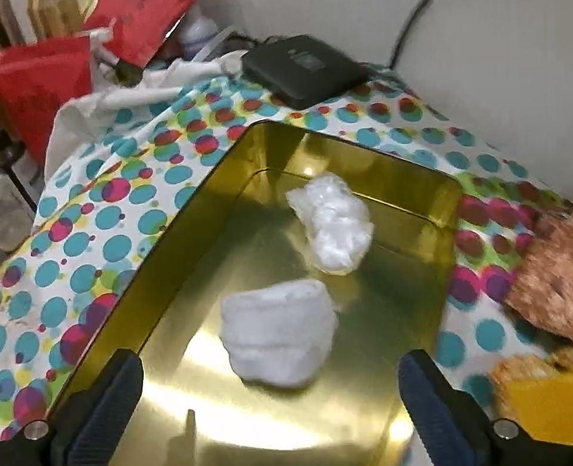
Give me the range from the camera to the point at column 176, row 173. I need it in cm.
Answer: It's about 30.4 centimeters away.
Please estimate how far the point at column 557, row 363 lies from the point at column 430, row 345. I need it in cm.
Answer: I get 10.6 centimeters.
Could you estimate how far the point at column 312, row 57 is from the camera? I need it in cm.
Answer: The depth is 37.3 centimeters.
distance camera the point at column 166, row 79
I need it in cm.
Answer: 35.9 centimeters.
What's the camera depth reading for the point at column 557, row 363? I need it in cm.
Answer: Depth: 17.3 centimeters.
